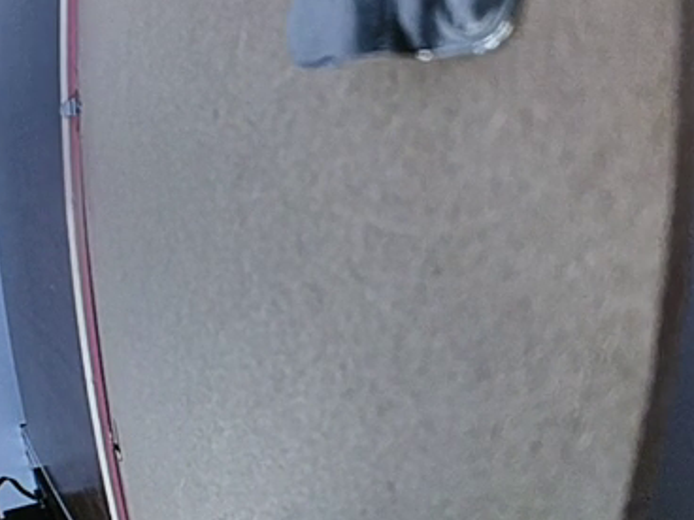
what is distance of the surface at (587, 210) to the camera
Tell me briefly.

From the viewpoint of this photo, the surface at (587, 210) is 4.8 centimetres away.

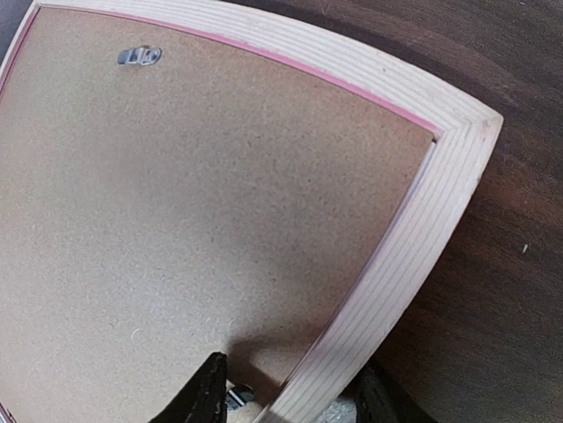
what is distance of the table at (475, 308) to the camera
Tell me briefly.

From the viewpoint of this photo, the table at (475, 308) is 8.0 centimetres away.

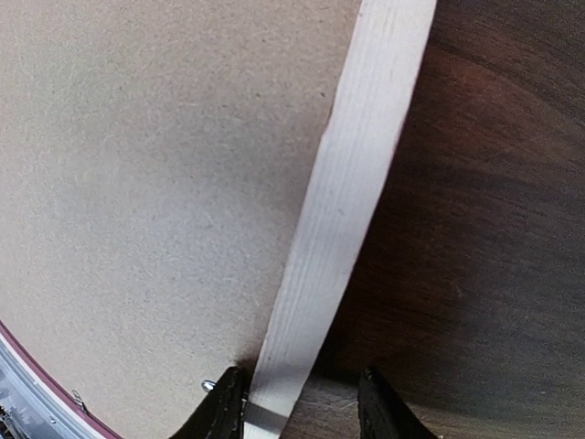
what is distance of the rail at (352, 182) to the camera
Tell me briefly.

From the viewpoint of this photo, the rail at (352, 182) is 6.6 centimetres away.

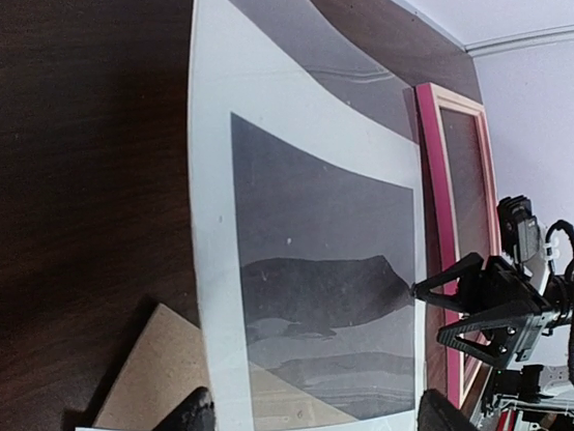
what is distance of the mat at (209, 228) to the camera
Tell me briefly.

From the viewpoint of this photo, the mat at (209, 228) is 15.9 centimetres away.

